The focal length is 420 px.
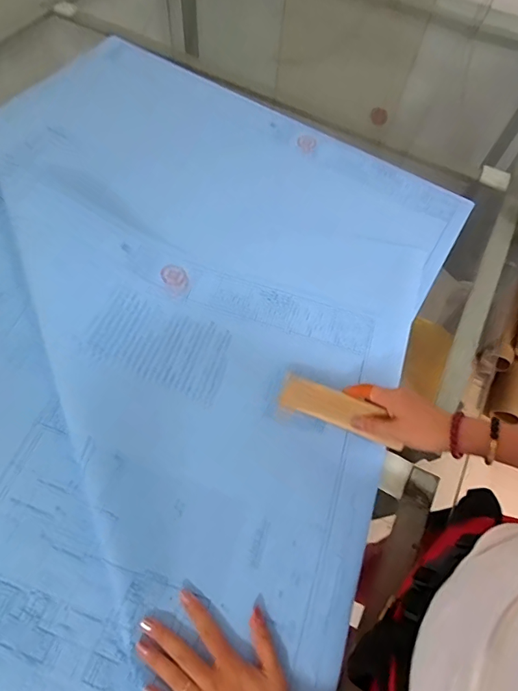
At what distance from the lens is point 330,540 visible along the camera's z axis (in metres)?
0.511

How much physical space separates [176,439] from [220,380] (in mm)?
102

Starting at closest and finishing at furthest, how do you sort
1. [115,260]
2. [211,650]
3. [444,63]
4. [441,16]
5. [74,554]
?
[211,650] < [74,554] < [115,260] < [441,16] < [444,63]

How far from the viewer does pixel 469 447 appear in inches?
18.35

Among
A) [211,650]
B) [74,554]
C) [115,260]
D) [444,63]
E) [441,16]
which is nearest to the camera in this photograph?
[211,650]

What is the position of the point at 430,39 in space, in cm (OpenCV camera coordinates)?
(54.9, -97.6, 135.0)

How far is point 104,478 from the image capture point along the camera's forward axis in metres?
0.507

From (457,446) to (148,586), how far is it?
14.86 inches

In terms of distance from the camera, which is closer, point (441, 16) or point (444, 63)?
point (441, 16)

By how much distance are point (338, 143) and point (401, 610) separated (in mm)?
807

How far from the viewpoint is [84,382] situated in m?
0.549

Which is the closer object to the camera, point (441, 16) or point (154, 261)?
point (154, 261)

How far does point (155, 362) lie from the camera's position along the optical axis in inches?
23.25

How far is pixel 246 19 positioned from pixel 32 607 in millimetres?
2033

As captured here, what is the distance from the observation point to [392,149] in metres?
1.876

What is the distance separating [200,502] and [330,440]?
0.185 meters

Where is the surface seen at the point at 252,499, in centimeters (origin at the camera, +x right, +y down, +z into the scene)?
(-0.8, 19.3, 53.0)

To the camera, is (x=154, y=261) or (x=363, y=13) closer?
(x=154, y=261)

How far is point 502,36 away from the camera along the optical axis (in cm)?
119.9

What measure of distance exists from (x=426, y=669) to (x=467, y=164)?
1.815 m

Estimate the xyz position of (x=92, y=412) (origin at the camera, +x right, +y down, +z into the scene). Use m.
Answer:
(-0.211, 0.084, 0.535)

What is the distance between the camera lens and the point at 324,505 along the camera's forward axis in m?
0.529

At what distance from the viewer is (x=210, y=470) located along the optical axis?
53.8 centimetres
